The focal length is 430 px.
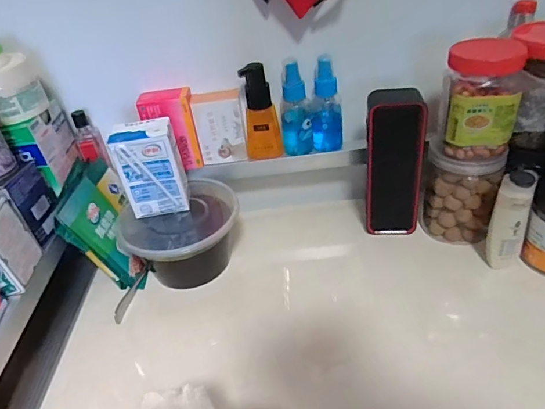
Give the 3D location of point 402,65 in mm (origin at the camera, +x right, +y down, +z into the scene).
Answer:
(162, -173, 532)

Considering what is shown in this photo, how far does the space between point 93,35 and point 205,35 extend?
137 mm

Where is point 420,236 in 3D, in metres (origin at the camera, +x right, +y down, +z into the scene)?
(0.187, 0.041, 0.541)

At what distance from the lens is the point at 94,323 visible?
48.5 cm

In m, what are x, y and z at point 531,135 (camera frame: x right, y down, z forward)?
(0.281, -0.075, 0.462)

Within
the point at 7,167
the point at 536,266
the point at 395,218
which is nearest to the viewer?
the point at 7,167

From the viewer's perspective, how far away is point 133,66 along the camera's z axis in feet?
1.76

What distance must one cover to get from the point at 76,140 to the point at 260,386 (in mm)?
369

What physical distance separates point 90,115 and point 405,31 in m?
0.41

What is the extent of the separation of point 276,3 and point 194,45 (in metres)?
0.11

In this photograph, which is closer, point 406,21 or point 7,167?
point 7,167

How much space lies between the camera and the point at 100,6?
0.51 meters

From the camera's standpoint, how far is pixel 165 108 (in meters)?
0.51

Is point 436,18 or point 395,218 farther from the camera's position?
point 395,218

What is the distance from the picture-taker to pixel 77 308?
512mm

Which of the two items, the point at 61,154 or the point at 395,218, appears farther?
the point at 395,218

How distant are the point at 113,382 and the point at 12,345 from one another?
3.92 inches

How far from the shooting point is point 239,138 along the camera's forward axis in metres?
0.54

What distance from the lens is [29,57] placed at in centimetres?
47.0

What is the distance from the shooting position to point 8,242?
398 mm

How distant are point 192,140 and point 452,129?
0.30 m

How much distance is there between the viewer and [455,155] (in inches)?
18.08

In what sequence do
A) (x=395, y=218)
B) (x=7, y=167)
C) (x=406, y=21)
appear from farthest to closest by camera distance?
(x=395, y=218) > (x=406, y=21) > (x=7, y=167)
